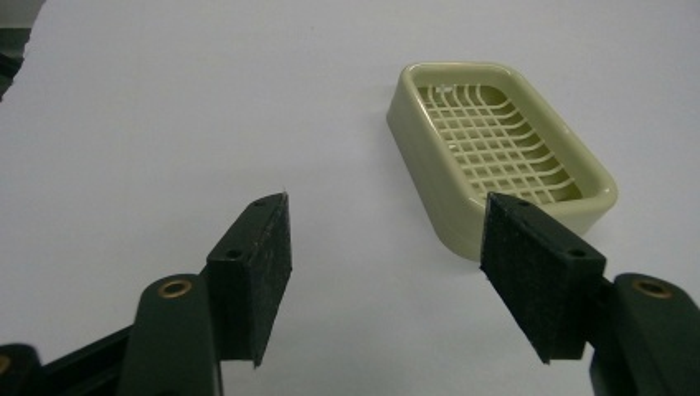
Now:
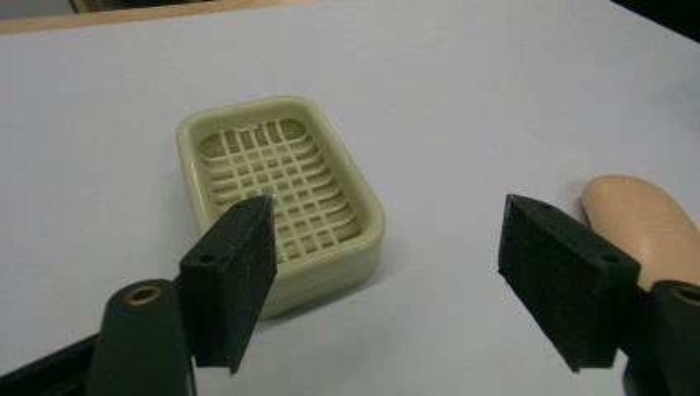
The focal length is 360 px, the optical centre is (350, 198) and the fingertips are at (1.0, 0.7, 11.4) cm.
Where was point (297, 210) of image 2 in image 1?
[512, 168]
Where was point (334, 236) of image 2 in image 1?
[551, 196]
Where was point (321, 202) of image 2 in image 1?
[531, 164]
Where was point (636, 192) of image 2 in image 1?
out of view
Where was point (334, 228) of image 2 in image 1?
[550, 189]
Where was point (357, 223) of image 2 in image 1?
[574, 188]
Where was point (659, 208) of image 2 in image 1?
out of view
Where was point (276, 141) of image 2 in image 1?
[477, 104]
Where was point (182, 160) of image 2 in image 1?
[412, 102]
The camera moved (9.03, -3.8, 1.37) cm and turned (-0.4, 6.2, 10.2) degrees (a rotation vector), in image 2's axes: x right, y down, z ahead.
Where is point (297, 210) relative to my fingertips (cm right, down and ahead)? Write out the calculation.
Same point in image 1: (512, 168)
Lens distortion: small
Without the rotation = (512, 168) rotated by (0.4, -6.2, -10.2) degrees = (460, 143)
Parallax in x = 460 − 297 = 163 px
Pixels from centre = 460 − 350 = 110 px
Depth = (focal length × move right − pixels from centre × move ahead) ÷ parallax = (360 × 9.03 − 110 × 1.37) ÷ 163 = (3250.8 − 150.7) ÷ 163 = 3100.1 ÷ 163 = 19.0 cm
Right of the camera = (x − centre x) × depth ÷ focal length = (297 − 350) × 19.0 ÷ 360 = -2.8 cm
Down from the camera = (y − centre y) × depth ÷ focal length = (210 − 198) × 19.0 ÷ 360 = 0.6 cm
From the fingertips = (right, down, depth) − fingertips = (-2.8, 0.6, 19.0) − (1.0, 0.7, 11.4) = (-3.8, -0.1, 7.6) cm
Between the fingers? no
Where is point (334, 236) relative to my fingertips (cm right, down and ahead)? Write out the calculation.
Same point in image 1: (551, 196)
Lens distortion: small
Without the rotation = (551, 196) rotated by (0.4, -6.2, -10.2) degrees = (499, 163)
Parallax in x = 499 − 334 = 165 px
Pixels from centre = 499 − 350 = 149 px
Depth = (focal length × move right − pixels from centre × move ahead) ÷ parallax = (360 × 9.03 − 149 × 1.37) ÷ 165 = (3250.8 − 204.13) ÷ 165 = 3046.67 ÷ 165 = 18.5 cm
Right of the camera = (x − centre x) × depth ÷ focal length = (334 − 350) × 18.5 ÷ 360 = -0.8 cm
Down from the camera = (y − centre y) × depth ÷ focal length = (236 − 198) × 18.5 ÷ 360 = 2.0 cm
From the fingertips = (right, down, depth) − fingertips = (-0.8, 2.0, 18.5) − (1.0, 0.7, 11.4) = (-1.8, 1.3, 7.1) cm
Between the fingers? no
